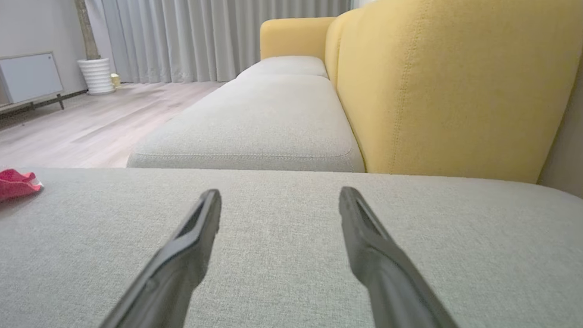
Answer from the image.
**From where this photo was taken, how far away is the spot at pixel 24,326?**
0.202 metres

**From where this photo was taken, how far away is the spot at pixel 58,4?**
2.836 metres

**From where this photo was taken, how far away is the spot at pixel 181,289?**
0.072 metres

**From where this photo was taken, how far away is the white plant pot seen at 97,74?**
3.094 metres

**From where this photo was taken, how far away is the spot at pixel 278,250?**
0.277 metres

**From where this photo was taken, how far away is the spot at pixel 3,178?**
0.358 metres

